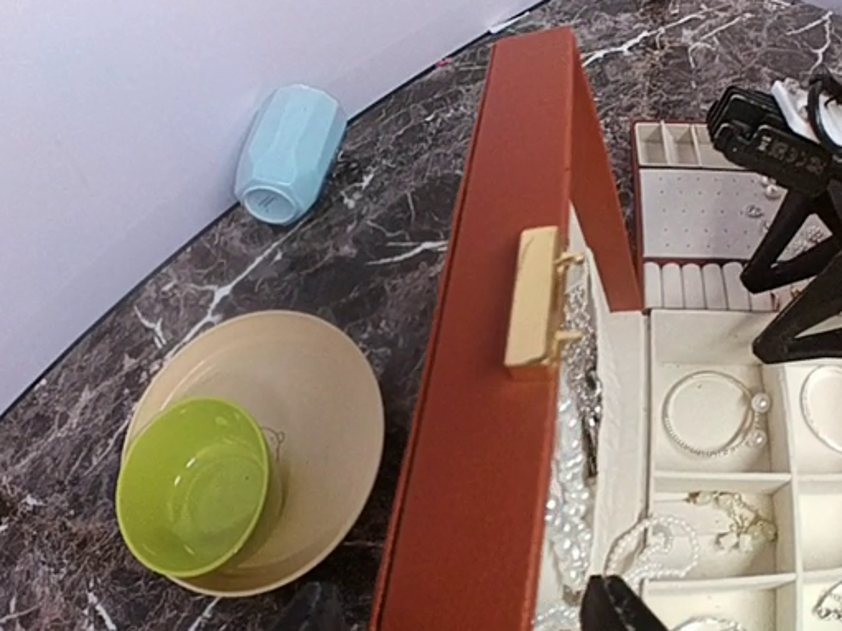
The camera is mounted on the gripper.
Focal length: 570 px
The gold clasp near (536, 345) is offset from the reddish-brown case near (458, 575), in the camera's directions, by 1.5 centimetres to the right, 3.8 centimetres up and 1.9 centimetres forward.
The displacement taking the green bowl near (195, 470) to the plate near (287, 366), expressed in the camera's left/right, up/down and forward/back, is 5.5 centimetres to the right, 6.6 centimetres up and 4.5 centimetres forward.
